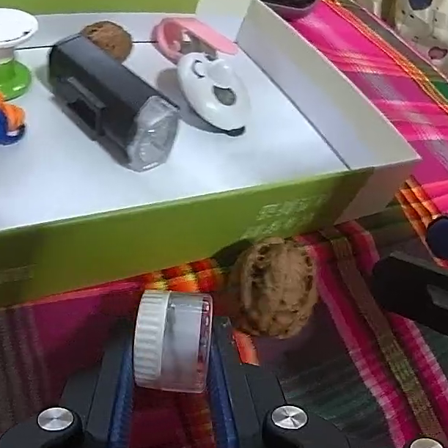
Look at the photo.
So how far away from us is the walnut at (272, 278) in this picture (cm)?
12.8 centimetres.

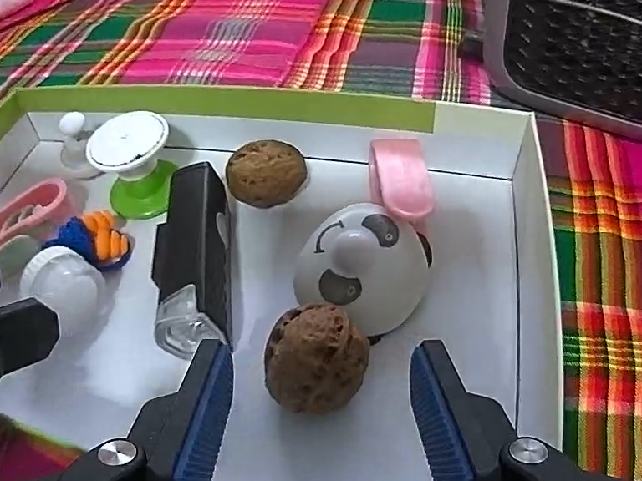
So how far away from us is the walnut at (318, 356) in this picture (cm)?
13.1 centimetres.

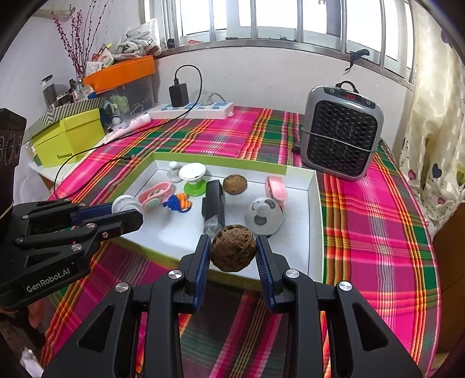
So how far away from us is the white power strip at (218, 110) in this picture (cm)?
40.3 centimetres.

